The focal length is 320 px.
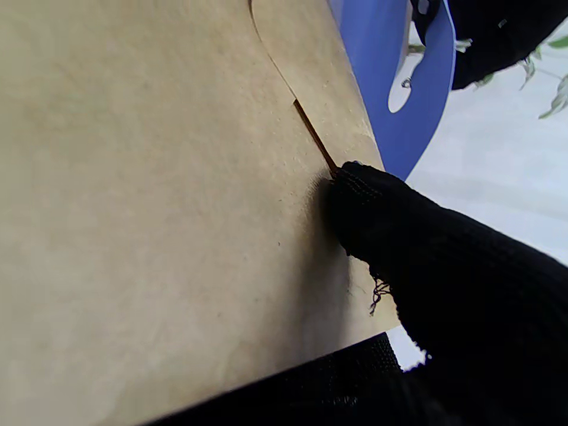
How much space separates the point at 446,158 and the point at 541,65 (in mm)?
330

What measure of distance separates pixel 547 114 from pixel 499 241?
2.197ft

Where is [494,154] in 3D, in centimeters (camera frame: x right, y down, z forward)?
(34.8, -9.6, 52.6)

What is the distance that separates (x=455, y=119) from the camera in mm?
599

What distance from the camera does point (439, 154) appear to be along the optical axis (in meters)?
0.557

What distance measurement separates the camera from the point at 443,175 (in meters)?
0.528

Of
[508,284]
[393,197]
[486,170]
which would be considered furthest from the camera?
[486,170]

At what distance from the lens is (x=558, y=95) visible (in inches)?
22.53

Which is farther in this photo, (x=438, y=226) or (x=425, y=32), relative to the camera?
(x=425, y=32)

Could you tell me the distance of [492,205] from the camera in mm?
470

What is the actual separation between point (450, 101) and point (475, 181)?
0.222m

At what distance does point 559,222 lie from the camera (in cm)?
42.7

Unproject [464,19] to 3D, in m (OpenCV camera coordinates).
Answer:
(0.103, -0.110, 0.181)

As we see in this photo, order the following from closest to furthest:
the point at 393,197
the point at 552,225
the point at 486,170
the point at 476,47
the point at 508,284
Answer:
the point at 508,284 → the point at 393,197 → the point at 476,47 → the point at 552,225 → the point at 486,170

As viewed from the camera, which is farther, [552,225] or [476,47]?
[552,225]

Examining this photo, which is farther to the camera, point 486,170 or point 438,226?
point 486,170

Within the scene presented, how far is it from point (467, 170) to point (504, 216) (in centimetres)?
10.1

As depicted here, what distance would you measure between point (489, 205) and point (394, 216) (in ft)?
1.579

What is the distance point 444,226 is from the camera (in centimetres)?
6.8

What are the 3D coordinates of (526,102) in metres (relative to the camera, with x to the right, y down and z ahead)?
(0.448, -0.204, 0.582)

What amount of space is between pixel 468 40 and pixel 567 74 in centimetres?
62.5

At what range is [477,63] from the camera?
0.180m

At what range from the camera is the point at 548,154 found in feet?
1.640
